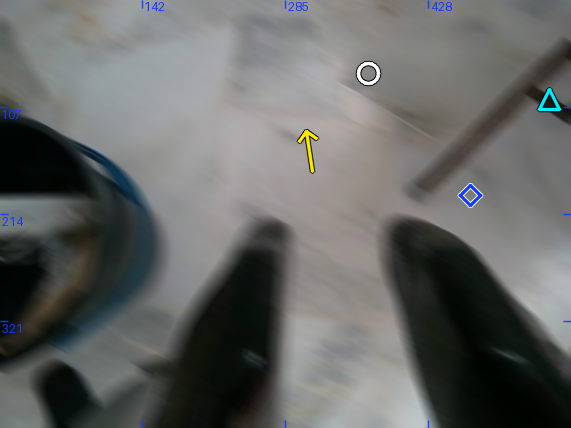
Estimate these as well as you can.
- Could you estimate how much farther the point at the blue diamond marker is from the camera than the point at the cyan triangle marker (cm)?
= 11.1
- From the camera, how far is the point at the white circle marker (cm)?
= 71.2
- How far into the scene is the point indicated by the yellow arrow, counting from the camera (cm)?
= 70.3
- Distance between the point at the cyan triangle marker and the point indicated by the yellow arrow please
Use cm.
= 39.6
